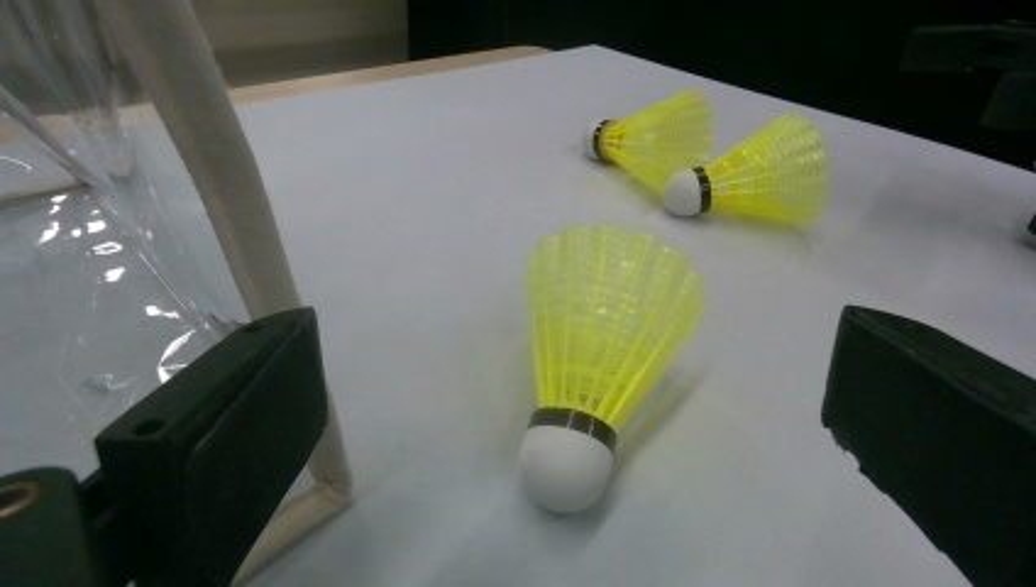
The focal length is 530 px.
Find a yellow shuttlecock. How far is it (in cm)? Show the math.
Location: (614, 284)
Opposite edges: (606, 482), (616, 228)
Size in pixels = √((616 − 606)² + (482 − 228)²) = 254 px
True size ≈ 8.0 cm
Depth = focal length × true size ÷ size in pixels = 530 × 8.0 ÷ 254 = 16.7 cm
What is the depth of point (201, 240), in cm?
24.6
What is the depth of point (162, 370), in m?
0.183
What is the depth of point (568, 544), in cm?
14.9
